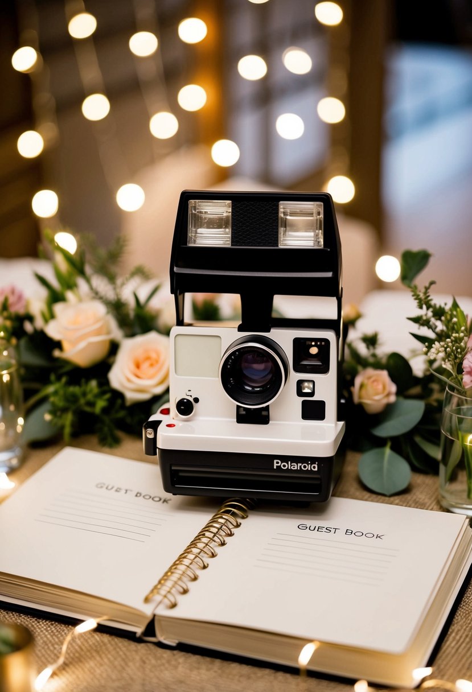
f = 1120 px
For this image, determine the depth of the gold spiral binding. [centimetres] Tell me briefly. Roughly 64.0 centimeters from the viewpoint.
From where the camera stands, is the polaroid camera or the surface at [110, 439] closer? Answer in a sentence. The polaroid camera is the nearer one.
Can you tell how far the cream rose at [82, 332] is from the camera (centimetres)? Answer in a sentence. The depth is 77.8 centimeters.
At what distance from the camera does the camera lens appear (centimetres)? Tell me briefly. Somewhere near 69.2 centimeters.
